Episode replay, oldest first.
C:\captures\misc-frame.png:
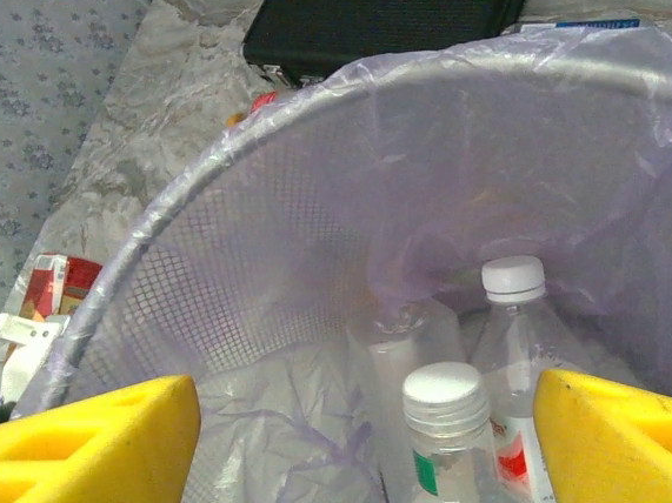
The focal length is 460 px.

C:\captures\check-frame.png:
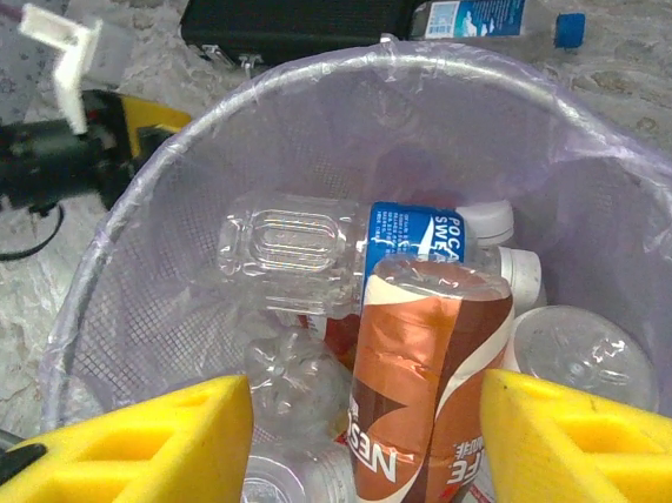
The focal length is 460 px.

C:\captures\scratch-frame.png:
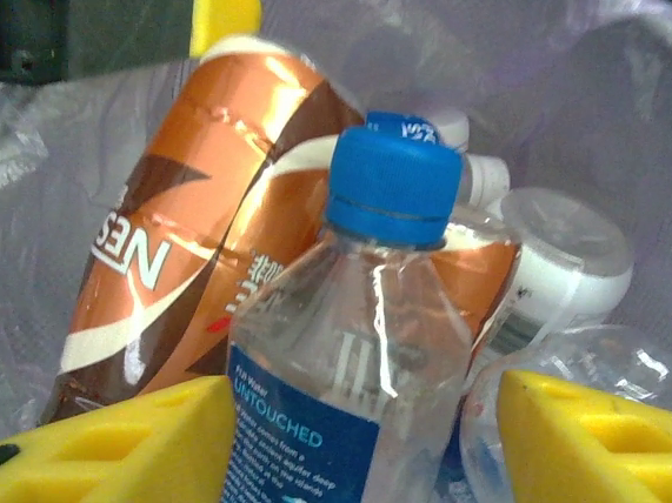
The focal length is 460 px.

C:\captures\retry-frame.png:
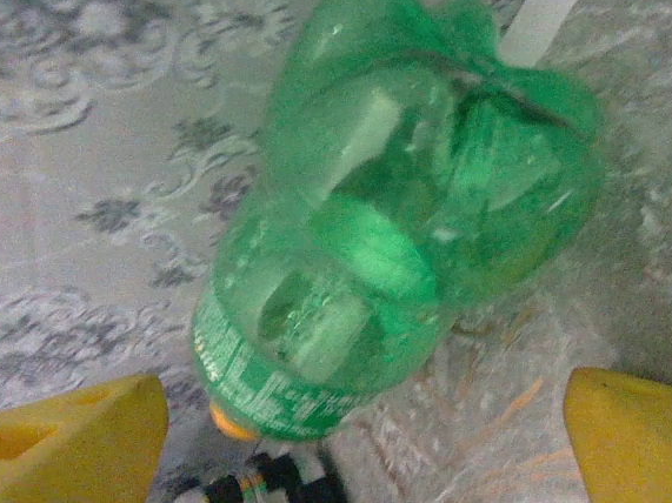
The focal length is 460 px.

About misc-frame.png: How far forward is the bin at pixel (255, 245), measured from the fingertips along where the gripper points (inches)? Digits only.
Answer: 4.0
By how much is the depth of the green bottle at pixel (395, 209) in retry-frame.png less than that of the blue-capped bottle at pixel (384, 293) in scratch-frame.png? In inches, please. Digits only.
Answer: 1.0
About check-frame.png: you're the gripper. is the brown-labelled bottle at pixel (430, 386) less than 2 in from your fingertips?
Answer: Nope.
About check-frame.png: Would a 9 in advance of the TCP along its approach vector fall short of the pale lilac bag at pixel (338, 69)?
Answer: Nope.
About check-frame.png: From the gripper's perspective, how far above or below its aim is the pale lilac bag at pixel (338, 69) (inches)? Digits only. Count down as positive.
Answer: -1.9
